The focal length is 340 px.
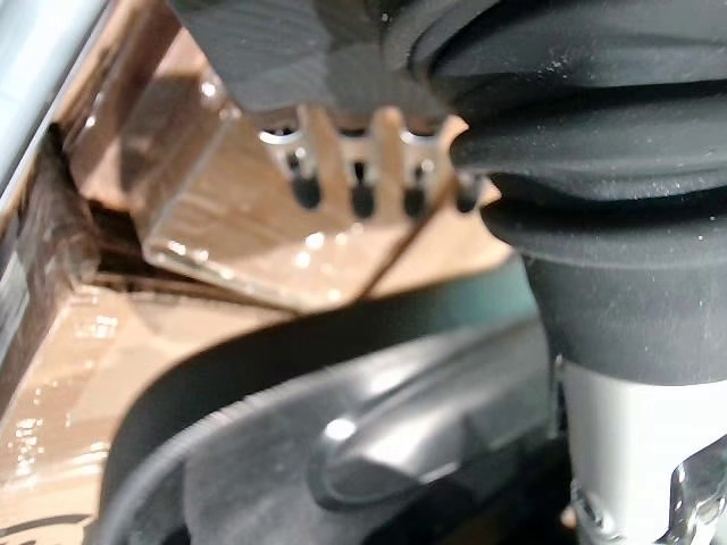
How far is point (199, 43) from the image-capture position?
0.073 m

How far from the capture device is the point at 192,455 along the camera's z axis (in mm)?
131

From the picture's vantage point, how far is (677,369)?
82 mm

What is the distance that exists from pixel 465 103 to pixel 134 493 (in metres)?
0.156

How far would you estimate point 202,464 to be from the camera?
5.70 inches

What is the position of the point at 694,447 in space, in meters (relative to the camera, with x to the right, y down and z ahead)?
(0.099, 0.051, 0.105)

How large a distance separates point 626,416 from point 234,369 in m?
0.125

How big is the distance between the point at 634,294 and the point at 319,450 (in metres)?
0.180

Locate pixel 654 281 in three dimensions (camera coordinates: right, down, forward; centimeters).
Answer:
(5.2, 0.0, 6.3)

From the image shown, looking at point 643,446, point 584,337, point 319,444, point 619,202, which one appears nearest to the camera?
point 619,202

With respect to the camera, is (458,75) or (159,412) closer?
(458,75)

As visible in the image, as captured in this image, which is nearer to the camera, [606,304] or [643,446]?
[606,304]

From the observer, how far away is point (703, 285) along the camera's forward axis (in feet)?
0.206

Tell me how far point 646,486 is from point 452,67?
0.464 ft

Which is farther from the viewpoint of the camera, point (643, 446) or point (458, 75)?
point (643, 446)

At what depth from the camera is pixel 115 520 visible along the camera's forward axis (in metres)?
0.118

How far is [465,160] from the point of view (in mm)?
72

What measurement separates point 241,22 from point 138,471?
0.135 m

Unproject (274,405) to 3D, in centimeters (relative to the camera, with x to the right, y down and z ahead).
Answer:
(-3.8, 4.6, 12.9)

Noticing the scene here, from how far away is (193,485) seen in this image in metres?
0.151

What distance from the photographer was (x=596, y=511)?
12.6 centimetres

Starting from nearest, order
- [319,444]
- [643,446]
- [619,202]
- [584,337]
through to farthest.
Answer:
[619,202] → [584,337] → [643,446] → [319,444]

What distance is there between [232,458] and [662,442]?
0.539 ft
